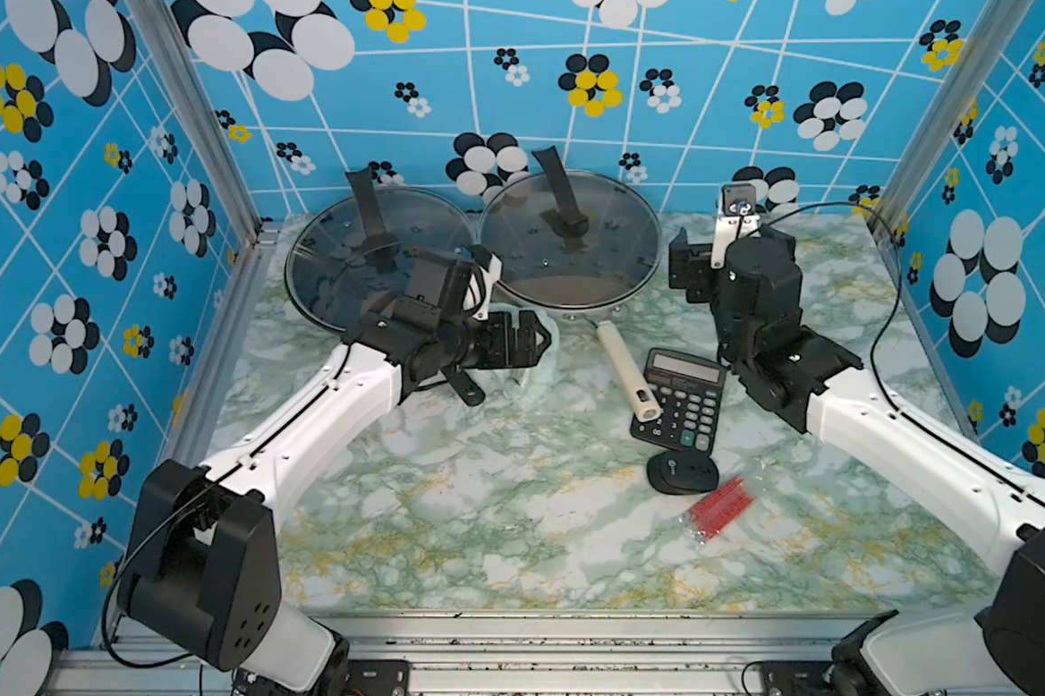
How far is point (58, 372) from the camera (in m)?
0.774
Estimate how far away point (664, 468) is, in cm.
89.6
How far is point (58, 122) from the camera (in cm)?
76.6
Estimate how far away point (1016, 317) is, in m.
0.927
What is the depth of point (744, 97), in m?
1.074
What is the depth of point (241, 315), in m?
1.125
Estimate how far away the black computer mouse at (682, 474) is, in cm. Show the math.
True size ~ 10.4 cm
Edge pixels: (645, 474), (719, 474)
Size in the image = 719 - 645 = 74 px
Focal length ~ 660 px
Depth = focal length * true size / size in the image = 660 * 10.4 / 74 = 92.8 cm
